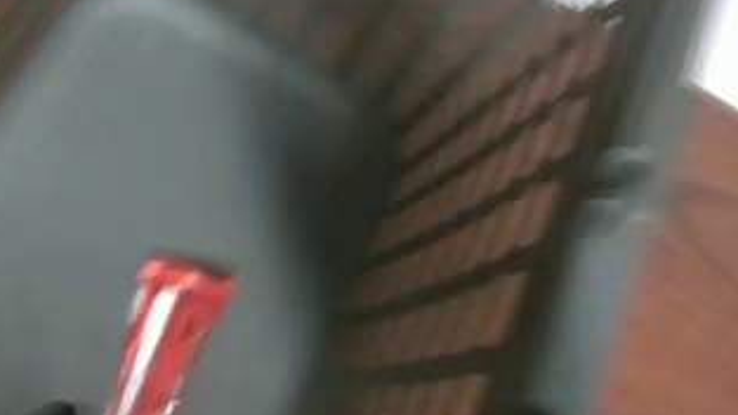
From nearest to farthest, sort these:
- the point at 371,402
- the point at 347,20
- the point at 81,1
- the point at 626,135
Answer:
the point at 626,135, the point at 371,402, the point at 347,20, the point at 81,1

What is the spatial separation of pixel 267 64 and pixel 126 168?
4.40 inches

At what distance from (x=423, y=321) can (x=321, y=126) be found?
0.20 metres

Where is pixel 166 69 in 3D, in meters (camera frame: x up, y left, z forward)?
(0.086, 0.127, 0.466)

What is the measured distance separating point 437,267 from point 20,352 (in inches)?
9.12

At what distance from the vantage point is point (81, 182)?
16.95 inches

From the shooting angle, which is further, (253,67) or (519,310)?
(253,67)

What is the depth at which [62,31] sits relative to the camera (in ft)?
1.49

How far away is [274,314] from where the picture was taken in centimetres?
43.7

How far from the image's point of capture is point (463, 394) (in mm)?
243

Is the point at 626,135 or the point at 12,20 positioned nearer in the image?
the point at 626,135

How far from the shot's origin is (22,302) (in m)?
0.40

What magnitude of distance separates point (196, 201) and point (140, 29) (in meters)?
0.12

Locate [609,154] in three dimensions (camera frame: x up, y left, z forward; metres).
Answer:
(0.016, -0.071, 0.236)

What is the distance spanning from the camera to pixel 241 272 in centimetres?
44.0

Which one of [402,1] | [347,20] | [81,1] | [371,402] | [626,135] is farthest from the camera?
[81,1]

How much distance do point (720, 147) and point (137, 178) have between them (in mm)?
434

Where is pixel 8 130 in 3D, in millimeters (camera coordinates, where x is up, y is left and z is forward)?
(45, 211, 428)

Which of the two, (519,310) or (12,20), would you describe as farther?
(12,20)

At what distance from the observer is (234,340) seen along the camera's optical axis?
42.8cm

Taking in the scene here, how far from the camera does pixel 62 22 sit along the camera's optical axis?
0.45 m

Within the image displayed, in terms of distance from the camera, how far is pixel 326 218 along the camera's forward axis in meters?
0.46

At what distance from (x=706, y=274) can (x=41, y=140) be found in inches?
18.01
